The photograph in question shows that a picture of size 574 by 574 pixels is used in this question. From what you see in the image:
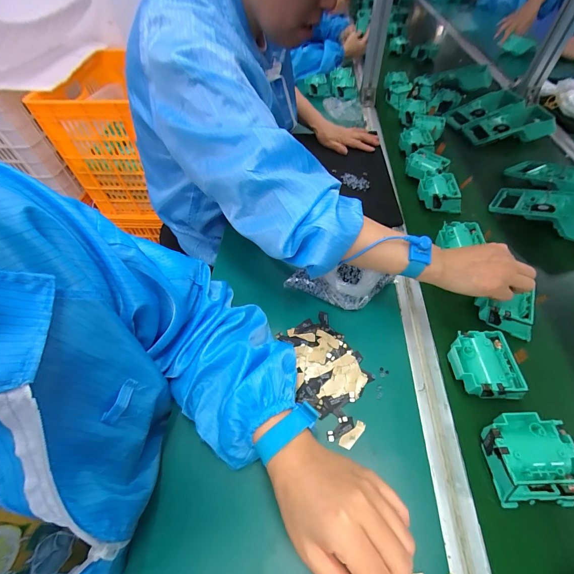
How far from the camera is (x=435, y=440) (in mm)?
323

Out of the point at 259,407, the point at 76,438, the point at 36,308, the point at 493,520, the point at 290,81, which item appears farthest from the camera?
the point at 290,81

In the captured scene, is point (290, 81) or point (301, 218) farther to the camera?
point (290, 81)

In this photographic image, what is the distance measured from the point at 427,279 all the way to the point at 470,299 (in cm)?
13.2

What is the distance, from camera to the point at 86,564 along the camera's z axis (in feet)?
0.628

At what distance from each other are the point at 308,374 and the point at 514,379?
0.782 feet

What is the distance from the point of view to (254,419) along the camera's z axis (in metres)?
0.279

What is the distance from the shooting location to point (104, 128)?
33.20 inches

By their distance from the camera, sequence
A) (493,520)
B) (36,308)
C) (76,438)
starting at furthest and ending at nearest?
(493,520) > (76,438) > (36,308)

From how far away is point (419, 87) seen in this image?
0.919 meters

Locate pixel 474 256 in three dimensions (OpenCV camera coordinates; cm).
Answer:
(23.4, -3.7, 36.0)

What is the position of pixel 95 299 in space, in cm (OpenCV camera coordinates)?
(-14.7, 1.0, 22.0)

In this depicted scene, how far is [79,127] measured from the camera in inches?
33.23

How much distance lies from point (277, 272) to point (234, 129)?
22.6cm

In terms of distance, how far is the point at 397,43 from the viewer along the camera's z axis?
1314 mm

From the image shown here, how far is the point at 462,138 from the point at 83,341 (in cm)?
90.1

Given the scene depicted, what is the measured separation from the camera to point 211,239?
619 mm

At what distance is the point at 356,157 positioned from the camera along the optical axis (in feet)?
2.286

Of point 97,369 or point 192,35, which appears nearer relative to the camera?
point 97,369

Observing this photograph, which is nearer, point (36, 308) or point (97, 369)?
point (36, 308)

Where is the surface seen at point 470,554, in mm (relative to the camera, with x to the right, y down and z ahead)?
(171, 248, 265)

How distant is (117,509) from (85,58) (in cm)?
143.6

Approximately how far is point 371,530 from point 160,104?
1.745ft
